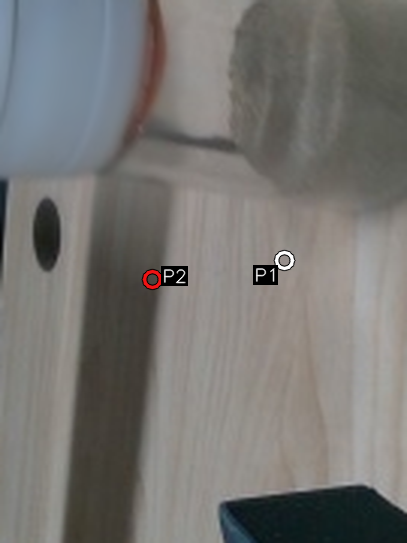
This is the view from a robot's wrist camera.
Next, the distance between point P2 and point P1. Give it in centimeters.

9.5 centimetres

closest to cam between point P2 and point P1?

point P1

